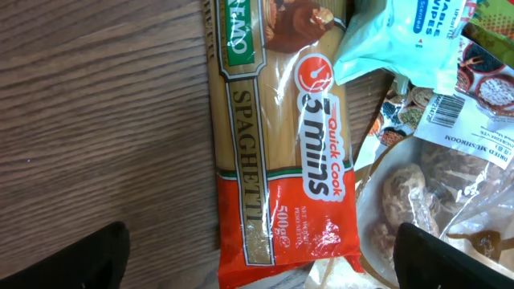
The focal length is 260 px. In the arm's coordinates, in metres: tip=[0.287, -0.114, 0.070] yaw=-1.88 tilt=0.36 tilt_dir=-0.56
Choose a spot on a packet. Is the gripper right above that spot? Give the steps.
Packet: at (284, 165)
Spot straight below the gripper: (248, 199)
Offset right in the image ≈ 0.018 m
Offset up in the image ≈ 0.019 m
Image right, in the arm's axes = (cos(yaw), sin(yaw)) = (cos(-1.88), sin(-1.88)) = (-0.304, -0.953)
Image up, in the arm's axes = (-sin(yaw), cos(yaw)) = (0.953, -0.304)
Move = offset right × image right + offset up × image up = 0.018 × (-0.304, -0.953) + 0.019 × (0.953, -0.304) = (0.013, -0.023) m
New position = tip + move = (0.287, -0.114) + (0.013, -0.023) = (0.300, -0.137) m
Distance to move = √(0.013² + (-0.023)²) = 0.026 m
Lined up (within 0.02 m)? 0.026 ≥ 0.02, so no
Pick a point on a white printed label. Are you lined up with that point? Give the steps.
White printed label: at (458, 125)
Spot straight below the gripper: (248, 199)
Offset right in the image ≈ 0.123 m
Offset up in the image ≈ 0.040 m
Image right, in the arm's axes = (cos(yaw), sin(yaw)) = (cos(-1.88), sin(-1.88)) = (-0.304, -0.953)
Image up, in the arm's axes = (-sin(yaw), cos(yaw)) = (0.953, -0.304)
Move = offset right × image right + offset up × image up = 0.123 × (-0.304, -0.953) + 0.040 × (0.953, -0.304) = (0.001, -0.129) m
New position = tip + move = (0.287, -0.114) + (0.001, -0.129) = (0.288, -0.243) m
Distance to move = √(0.001² + (-0.129)²) = 0.129 m
Lined up (within 0.02 m)? 0.129 ≥ 0.02, so no
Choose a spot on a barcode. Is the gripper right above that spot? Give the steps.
Barcode: at (450, 107)
Spot straight below the gripper: (248, 199)
Offset right in the image ≈ 0.121 m
Offset up in the image ≈ 0.051 m
Image right, in the arm's axes = (cos(yaw), sin(yaw)) = (cos(-1.88), sin(-1.88)) = (-0.304, -0.953)
Image up, in the arm's axes = (-sin(yaw), cos(yaw)) = (0.953, -0.304)
Move = offset right × image right + offset up × image up = 0.121 × (-0.304, -0.953) + 0.051 × (0.953, -0.304) = (0.012, -0.131) m
New position = tip + move = (0.287, -0.114) + (0.012, -0.131) = (0.299, -0.245) m
Distance to move = √(0.012² + (-0.131)²) = 0.132 m
Lined up (within 0.02 m)? 0.132 ≥ 0.02, so no
